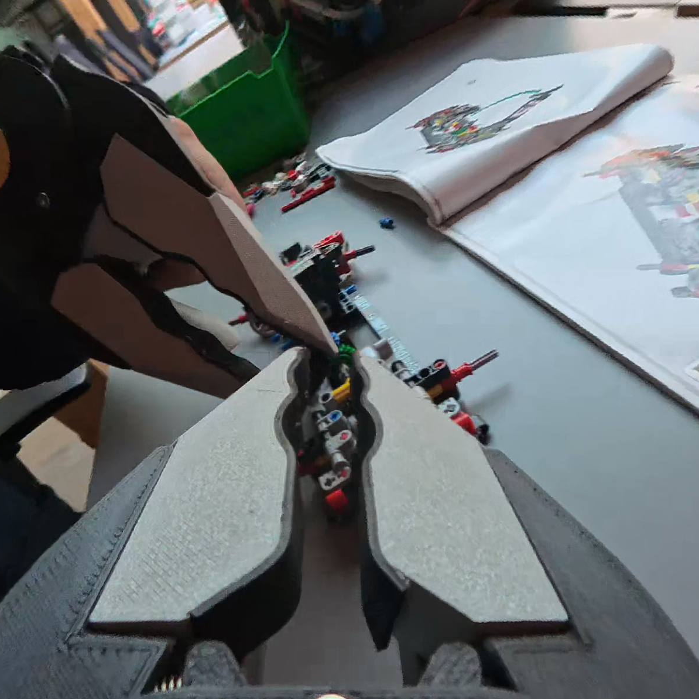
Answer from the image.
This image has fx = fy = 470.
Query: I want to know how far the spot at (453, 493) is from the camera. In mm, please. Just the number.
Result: 83
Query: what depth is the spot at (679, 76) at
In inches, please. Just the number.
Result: 14.3
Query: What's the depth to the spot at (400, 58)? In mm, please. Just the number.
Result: 737
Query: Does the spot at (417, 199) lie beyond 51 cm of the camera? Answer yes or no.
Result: no
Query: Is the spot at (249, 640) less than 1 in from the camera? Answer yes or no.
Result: no
